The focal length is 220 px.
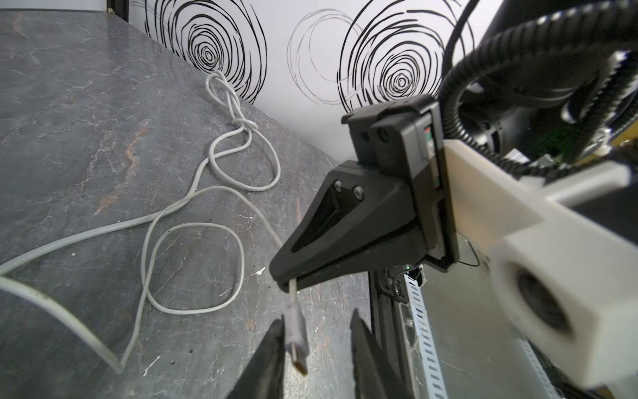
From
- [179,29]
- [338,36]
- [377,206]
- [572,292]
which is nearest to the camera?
[572,292]

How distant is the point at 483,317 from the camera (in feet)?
1.710

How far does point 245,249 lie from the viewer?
1.011 feet

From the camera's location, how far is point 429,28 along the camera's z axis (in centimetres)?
49.9

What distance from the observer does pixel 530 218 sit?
0.235 feet

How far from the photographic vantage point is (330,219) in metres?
0.147

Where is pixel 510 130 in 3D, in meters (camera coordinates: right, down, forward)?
(0.133, -0.046, 0.153)

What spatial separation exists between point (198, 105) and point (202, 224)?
0.929 feet

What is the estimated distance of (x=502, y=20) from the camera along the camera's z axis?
0.117 meters

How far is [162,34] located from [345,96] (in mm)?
494

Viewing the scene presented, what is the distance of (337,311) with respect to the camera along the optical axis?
323 mm

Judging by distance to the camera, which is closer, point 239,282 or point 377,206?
point 377,206

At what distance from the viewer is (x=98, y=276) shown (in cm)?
20.9

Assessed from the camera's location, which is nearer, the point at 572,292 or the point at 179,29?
the point at 572,292

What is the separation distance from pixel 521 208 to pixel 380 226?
53 millimetres

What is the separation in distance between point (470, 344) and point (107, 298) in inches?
22.38

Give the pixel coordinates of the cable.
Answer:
[295, 323]

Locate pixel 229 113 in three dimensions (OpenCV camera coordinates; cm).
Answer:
(-19.6, -18.5, 50.0)
